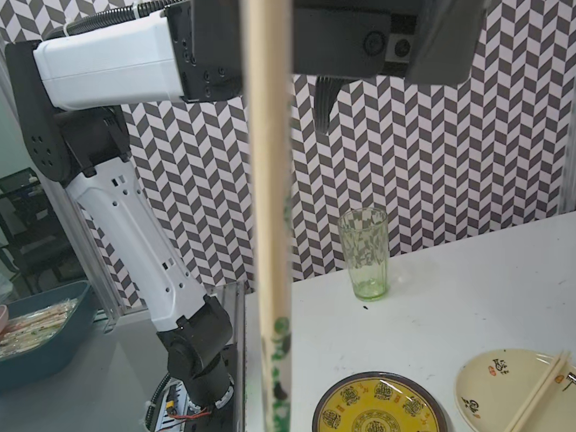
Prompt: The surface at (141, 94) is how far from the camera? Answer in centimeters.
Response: Somewhere near 29.6 centimeters.

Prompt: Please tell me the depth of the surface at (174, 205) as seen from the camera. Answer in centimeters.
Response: Roughly 70.4 centimeters from the viewpoint.

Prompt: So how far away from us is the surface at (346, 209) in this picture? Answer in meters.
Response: Somewhere near 0.758 meters.

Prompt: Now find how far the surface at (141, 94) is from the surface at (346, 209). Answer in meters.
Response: That's roughly 0.526 meters.

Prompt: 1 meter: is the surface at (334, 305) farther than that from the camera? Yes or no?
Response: no

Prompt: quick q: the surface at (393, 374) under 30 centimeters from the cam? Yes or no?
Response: no

